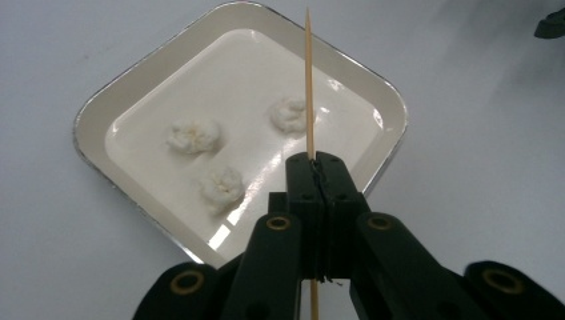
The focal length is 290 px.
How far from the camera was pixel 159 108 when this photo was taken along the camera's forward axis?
7.06 inches

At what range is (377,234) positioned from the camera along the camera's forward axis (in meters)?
0.068

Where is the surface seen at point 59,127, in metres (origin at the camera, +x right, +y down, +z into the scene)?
(-0.133, -0.020, 0.170)

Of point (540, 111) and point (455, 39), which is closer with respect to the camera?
point (540, 111)

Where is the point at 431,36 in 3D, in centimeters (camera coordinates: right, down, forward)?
(11.9, -9.9, 23.1)

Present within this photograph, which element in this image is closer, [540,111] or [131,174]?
[131,174]

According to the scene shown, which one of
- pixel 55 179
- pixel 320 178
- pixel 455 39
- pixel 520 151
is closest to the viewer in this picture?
pixel 320 178

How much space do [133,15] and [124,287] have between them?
186mm

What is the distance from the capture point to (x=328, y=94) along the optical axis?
195 millimetres

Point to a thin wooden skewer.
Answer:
(309, 80)

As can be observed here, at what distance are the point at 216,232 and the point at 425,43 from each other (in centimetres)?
21.1

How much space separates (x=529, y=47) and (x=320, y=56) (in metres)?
0.182

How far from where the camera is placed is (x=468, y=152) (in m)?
0.189

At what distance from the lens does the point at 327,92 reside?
0.196 metres

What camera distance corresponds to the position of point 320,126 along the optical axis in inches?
7.28

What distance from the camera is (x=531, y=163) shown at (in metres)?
0.189

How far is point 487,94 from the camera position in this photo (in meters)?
0.211

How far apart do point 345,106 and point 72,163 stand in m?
0.168

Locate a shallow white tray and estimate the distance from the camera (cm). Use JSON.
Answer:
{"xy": [100, 108], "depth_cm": 16.2}
